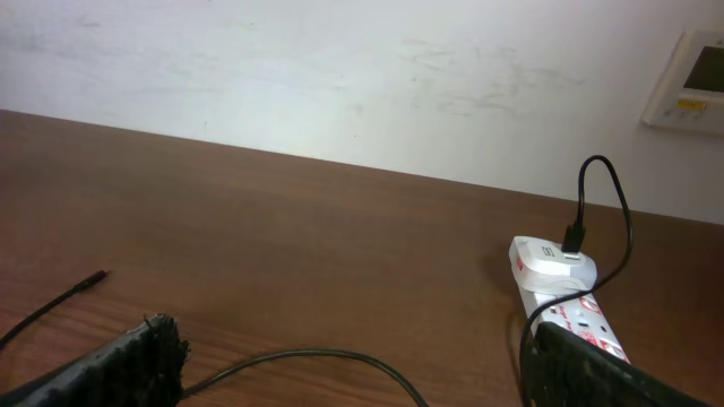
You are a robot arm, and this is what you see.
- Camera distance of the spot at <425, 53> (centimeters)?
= 54.4
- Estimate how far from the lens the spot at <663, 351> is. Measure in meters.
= 0.336
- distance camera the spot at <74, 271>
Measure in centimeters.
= 34.5
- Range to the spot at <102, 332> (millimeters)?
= 289
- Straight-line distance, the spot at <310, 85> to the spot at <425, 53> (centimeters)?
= 18.6
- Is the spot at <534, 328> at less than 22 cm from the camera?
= No
